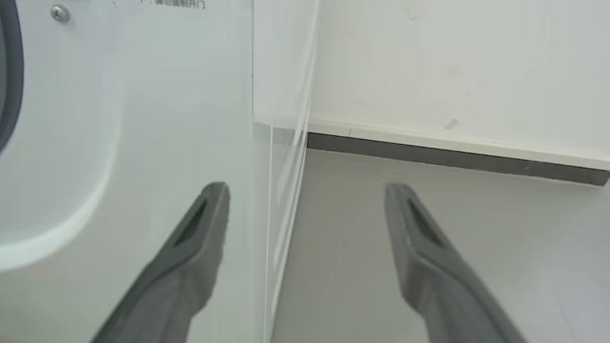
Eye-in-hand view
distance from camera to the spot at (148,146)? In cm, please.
Its depth is about 21.7 cm.
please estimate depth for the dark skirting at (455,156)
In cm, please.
87.1 cm.
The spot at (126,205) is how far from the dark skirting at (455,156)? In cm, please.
76.8 cm
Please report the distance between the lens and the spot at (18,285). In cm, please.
Approximately 32.4 cm.
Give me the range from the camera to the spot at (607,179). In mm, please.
Looks like 856 mm.
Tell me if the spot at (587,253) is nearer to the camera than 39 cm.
no
